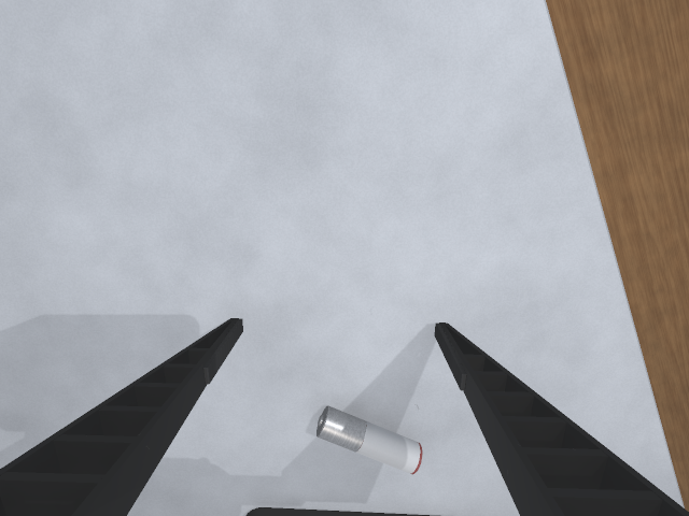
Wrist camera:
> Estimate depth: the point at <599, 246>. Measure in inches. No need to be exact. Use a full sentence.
The point at <599, 246> lies at roughly 6in from the camera.
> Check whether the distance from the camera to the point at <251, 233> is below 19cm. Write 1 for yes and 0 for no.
1
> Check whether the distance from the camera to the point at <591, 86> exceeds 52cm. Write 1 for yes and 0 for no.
1
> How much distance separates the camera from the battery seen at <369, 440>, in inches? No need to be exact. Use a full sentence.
The distance from the camera to the battery seen at <369, 440> is 6in.
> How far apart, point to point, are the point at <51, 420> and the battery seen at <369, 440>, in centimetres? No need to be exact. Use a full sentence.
The actual distance between the point at <51, 420> and the battery seen at <369, 440> is close to 16cm.
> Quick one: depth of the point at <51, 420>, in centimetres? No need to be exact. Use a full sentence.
Seen from the camera, the point at <51, 420> lies at a depth of 17cm.
